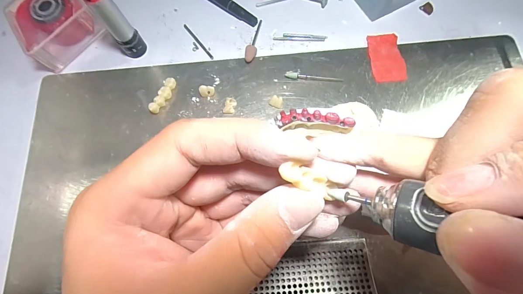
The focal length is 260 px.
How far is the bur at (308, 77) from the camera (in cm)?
21.5
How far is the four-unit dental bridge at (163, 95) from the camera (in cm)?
21.3
